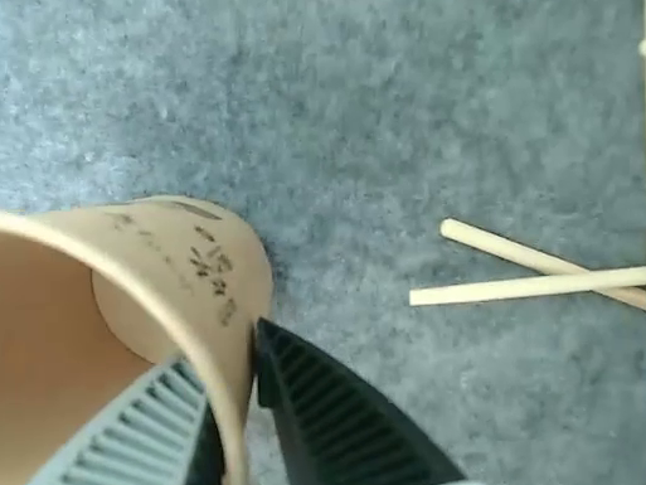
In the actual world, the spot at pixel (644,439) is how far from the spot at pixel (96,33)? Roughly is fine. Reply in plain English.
222 millimeters or so.
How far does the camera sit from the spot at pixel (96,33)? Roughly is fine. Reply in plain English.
Approximately 169 millimeters.
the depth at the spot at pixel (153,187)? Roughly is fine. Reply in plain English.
Roughly 182 millimeters from the viewpoint.
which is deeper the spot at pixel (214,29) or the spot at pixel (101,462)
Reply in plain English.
It would be the spot at pixel (214,29).
